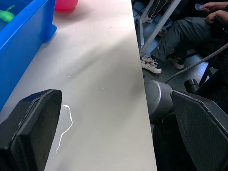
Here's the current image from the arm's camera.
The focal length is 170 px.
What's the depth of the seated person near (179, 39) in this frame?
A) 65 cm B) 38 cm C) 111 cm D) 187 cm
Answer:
C
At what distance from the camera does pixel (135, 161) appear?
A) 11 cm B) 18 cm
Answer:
B
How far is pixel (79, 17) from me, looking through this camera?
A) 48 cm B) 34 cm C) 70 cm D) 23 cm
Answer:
B
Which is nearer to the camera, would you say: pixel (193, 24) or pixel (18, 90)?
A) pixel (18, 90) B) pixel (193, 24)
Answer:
A
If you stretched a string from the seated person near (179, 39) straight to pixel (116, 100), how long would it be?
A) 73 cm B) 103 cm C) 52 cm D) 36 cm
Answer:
B
